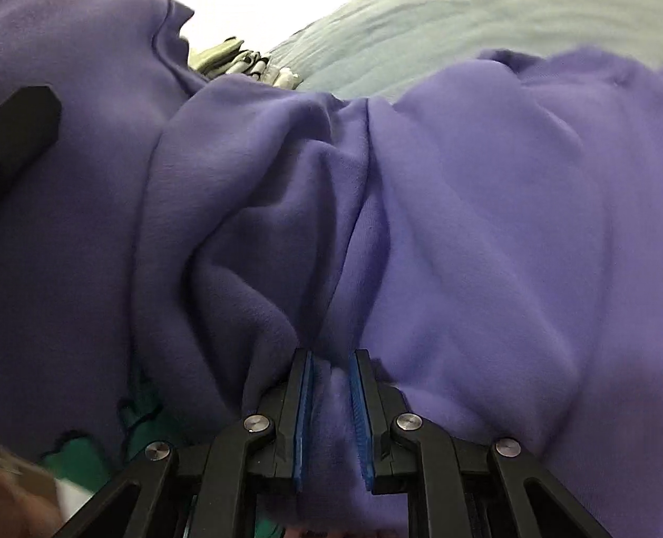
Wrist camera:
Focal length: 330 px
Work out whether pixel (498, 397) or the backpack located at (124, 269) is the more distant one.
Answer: Not in this picture
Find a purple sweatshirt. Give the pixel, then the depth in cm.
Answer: (499, 216), 10.4 cm
